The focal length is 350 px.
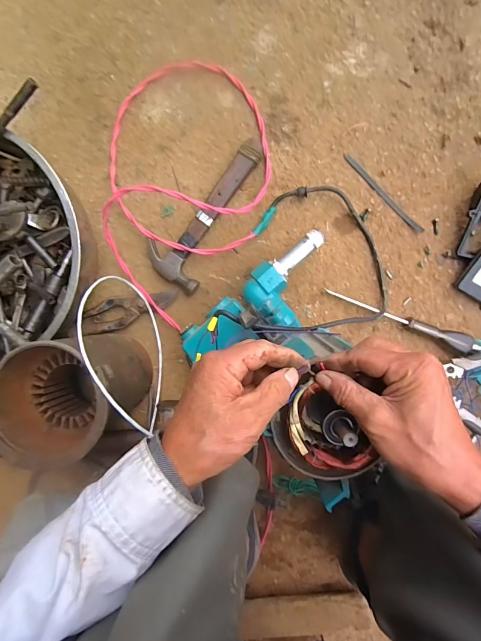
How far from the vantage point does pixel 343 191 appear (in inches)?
21.12

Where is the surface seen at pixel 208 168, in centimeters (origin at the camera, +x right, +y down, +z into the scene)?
(-5.1, -23.9, 55.2)

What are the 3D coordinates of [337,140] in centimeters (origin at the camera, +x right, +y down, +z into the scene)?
(14.8, -27.5, 53.7)

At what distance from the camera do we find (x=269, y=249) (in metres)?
0.548

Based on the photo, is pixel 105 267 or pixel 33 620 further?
pixel 105 267

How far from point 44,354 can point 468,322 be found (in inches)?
23.55

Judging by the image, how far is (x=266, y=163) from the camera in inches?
21.15

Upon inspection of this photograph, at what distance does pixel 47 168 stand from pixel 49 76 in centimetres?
26.1

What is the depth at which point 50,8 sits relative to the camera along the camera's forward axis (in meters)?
0.559

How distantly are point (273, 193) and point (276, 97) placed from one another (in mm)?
149

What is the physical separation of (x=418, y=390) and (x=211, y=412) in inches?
5.80

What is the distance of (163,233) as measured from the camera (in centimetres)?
55.4

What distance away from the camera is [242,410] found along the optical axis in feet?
0.842

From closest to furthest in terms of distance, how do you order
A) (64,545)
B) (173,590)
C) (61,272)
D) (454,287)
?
1. (173,590)
2. (64,545)
3. (61,272)
4. (454,287)

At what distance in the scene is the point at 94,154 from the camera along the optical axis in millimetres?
560

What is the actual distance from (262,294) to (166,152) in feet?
0.920

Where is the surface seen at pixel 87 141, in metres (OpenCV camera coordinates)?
(-0.244, -0.286, 0.560)

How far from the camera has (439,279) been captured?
0.535 metres

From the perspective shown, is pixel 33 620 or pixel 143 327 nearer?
pixel 33 620

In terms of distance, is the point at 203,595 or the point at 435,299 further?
the point at 435,299

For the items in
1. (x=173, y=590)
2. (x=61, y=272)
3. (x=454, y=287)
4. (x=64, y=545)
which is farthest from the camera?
(x=454, y=287)

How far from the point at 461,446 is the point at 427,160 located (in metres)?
0.458

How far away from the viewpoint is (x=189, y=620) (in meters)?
0.214
